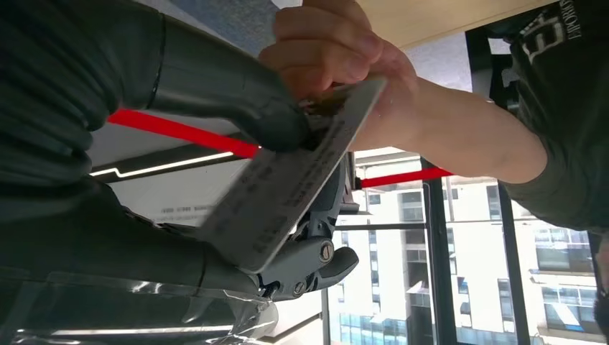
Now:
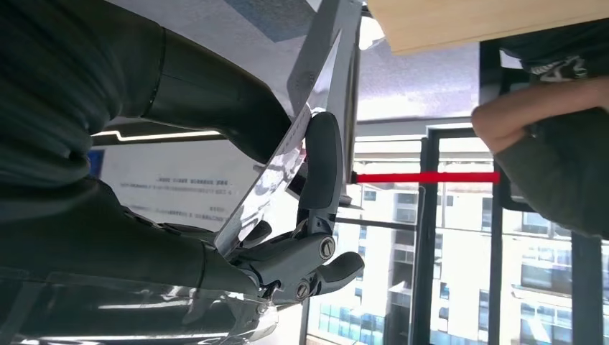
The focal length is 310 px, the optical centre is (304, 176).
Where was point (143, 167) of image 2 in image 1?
[144, 200]
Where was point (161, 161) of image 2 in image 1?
[162, 192]
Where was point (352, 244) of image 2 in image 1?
[362, 250]
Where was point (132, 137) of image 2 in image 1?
[130, 173]
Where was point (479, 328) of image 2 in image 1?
[503, 319]
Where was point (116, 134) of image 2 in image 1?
[115, 171]
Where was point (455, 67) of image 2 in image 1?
[442, 61]
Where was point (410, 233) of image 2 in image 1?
[420, 231]
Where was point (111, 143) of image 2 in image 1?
[112, 180]
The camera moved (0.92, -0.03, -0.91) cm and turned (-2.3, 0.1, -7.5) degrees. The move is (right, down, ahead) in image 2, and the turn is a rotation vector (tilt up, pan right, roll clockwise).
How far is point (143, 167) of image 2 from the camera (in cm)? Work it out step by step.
Match in image 1: (144, 200)
Lens distortion: small
Corrected for the turn = (144, 200) rotated by (2.3, -0.1, 7.5) degrees = (143, 166)
Parallax in y = 166 - 167 = -1 px, too small to triangulate
Depth: about 423.1 cm
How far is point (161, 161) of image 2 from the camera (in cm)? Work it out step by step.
Match in image 1: (162, 192)
Lens distortion: small
Corrected for the turn = (162, 192) rotated by (2.3, -0.1, 7.5) degrees = (161, 161)
Parallax in x = 161 - 161 = 0 px, too small to triangulate
Depth: about 404.6 cm
